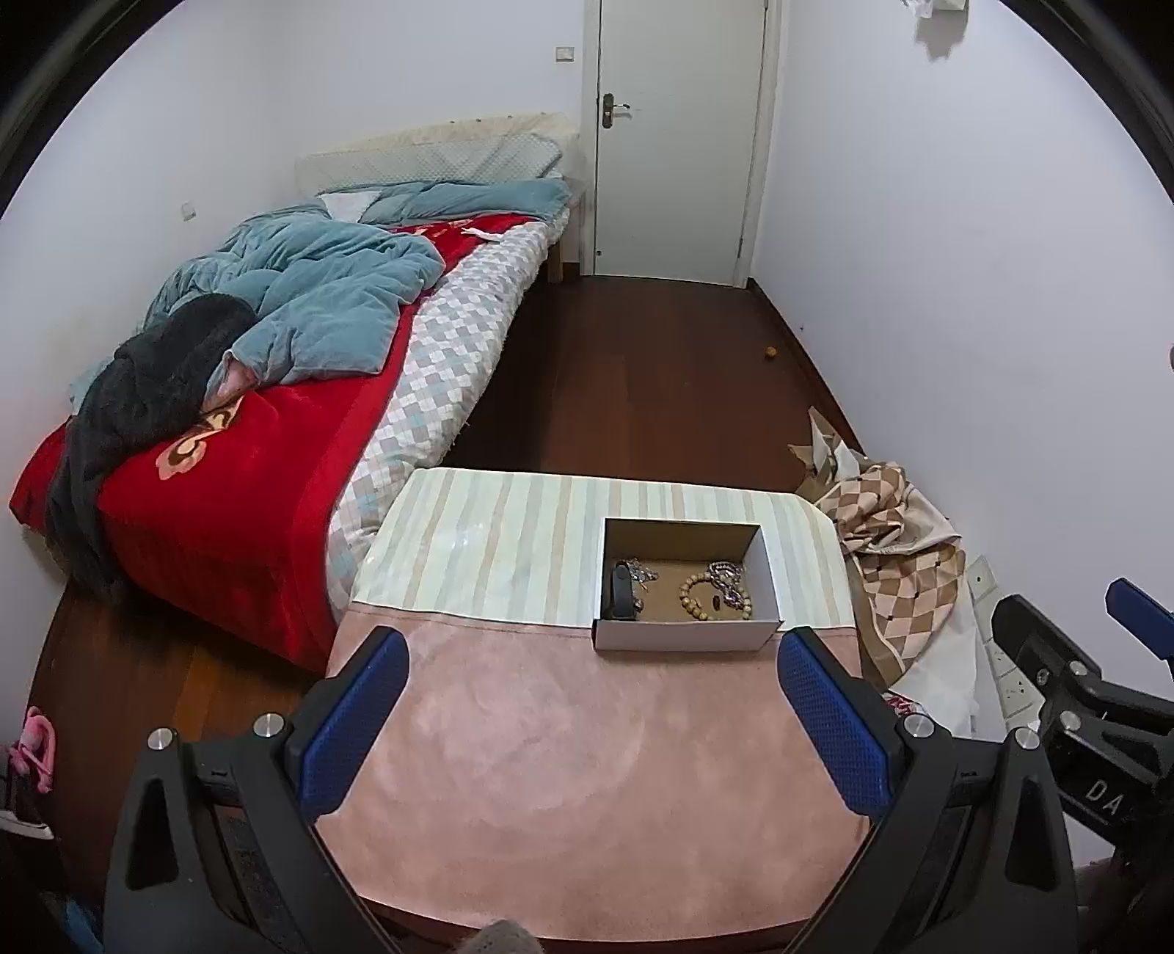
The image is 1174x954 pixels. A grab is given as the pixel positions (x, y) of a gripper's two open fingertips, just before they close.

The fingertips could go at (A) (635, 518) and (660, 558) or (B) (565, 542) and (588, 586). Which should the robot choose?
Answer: A

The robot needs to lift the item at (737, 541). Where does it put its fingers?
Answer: [[687, 660], [690, 615]]

